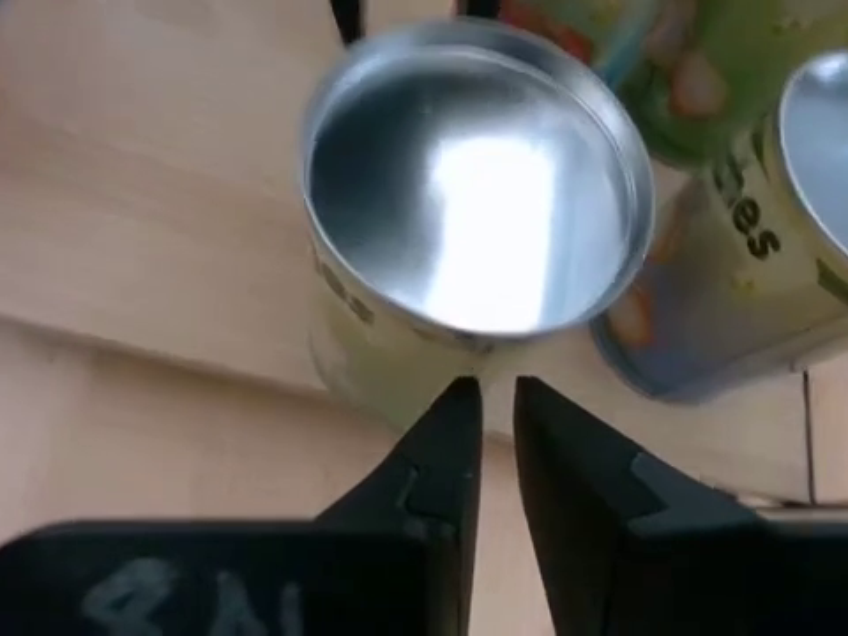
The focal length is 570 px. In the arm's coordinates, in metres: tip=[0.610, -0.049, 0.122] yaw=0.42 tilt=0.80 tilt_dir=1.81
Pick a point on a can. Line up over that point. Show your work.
Can: at (831, 244)
Where the gripper would land: (416, 496)
Offset right in the image ≈ 0.068 m
Offset up in the image ≈ 0.035 m
Image right, in the arm's axes = (cos(yaw), sin(yaw)) = (cos(0.42), sin(0.42)) = (0.913, 0.408)
Image up, in the arm's axes = (-sin(yaw), cos(yaw)) = (-0.408, 0.913)
Move = offset right × image right + offset up × image up = 0.068 × (0.913, 0.408) + 0.035 × (-0.408, 0.913) = (0.048, 0.060) m
Goal = tip + move = (0.610, -0.049) + (0.048, 0.060) = (0.658, 0.011) m
Length of the move = √(0.048² + 0.060²) = 0.077 m
Lined up already (within 0.02 m)? 0.077 ≥ 0.02, so no
